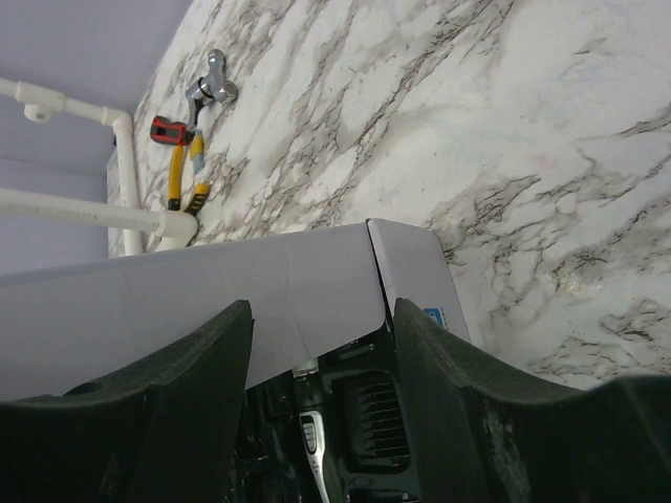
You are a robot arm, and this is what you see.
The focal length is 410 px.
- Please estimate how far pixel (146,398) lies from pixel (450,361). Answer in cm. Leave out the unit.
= 5.9
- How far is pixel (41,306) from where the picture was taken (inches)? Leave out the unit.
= 4.4
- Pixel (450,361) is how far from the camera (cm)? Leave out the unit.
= 8.7
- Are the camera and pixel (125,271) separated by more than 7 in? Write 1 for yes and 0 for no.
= 0
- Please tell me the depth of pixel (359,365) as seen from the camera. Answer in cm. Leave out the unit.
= 23.3
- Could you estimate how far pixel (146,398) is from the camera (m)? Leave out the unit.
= 0.067
